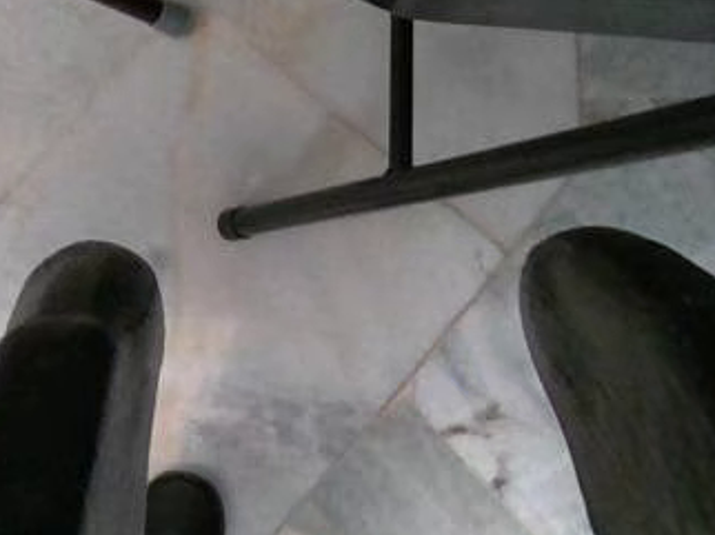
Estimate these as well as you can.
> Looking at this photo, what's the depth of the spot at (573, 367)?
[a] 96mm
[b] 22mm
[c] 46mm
a
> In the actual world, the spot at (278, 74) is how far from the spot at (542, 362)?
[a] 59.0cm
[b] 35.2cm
a
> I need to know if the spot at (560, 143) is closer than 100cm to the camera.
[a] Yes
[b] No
a
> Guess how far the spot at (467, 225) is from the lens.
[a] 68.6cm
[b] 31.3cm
a
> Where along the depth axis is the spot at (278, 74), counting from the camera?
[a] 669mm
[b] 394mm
a
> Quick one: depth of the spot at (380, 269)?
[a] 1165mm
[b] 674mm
b
